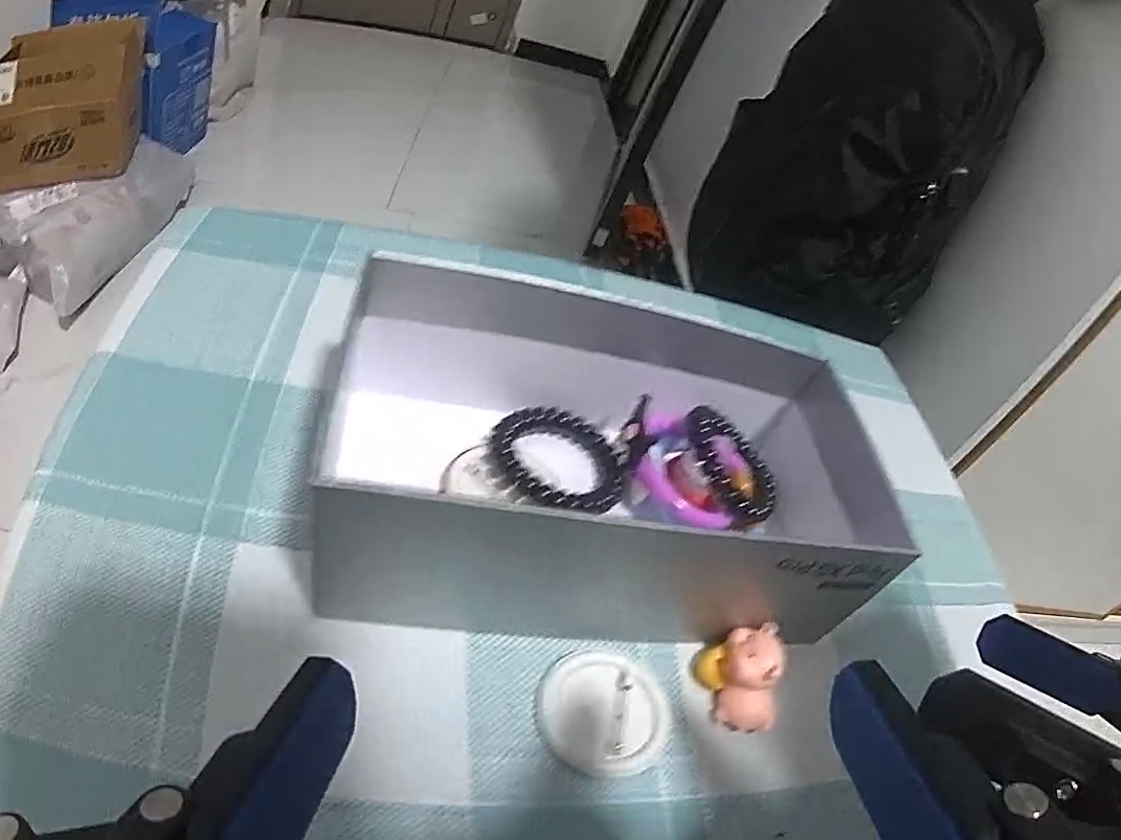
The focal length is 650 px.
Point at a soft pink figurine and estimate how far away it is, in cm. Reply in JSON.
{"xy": [743, 673], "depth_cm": 19.3}
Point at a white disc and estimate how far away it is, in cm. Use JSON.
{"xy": [603, 710], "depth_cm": 18.8}
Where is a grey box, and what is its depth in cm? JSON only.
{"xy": [446, 346], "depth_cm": 22.2}
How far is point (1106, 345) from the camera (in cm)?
39.3
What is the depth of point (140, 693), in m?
0.139
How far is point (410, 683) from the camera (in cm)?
17.4
